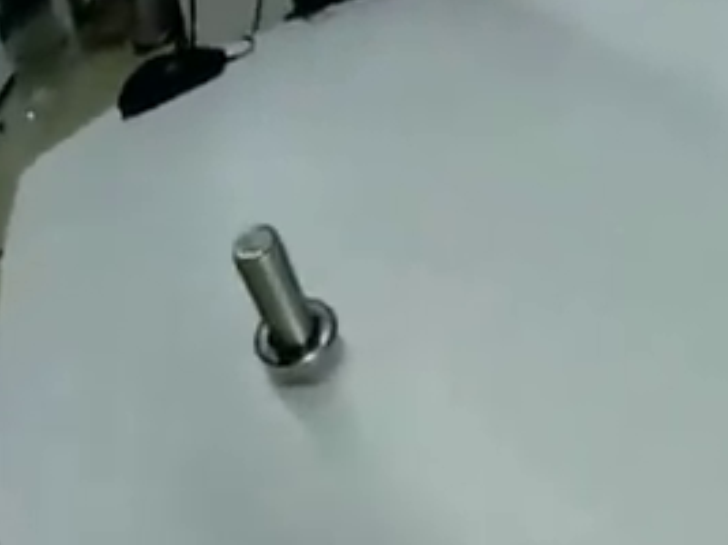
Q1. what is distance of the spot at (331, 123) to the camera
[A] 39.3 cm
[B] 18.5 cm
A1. [A] 39.3 cm

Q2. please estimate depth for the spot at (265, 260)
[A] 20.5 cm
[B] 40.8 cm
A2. [A] 20.5 cm

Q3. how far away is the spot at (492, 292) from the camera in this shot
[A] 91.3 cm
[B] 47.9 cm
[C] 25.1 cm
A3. [C] 25.1 cm

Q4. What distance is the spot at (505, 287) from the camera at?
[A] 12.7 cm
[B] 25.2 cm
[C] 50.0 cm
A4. [B] 25.2 cm

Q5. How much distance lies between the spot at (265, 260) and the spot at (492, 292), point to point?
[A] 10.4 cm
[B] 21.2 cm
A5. [A] 10.4 cm

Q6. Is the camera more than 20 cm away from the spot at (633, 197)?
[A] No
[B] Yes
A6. [B] Yes

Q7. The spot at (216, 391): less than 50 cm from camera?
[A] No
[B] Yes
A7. [B] Yes

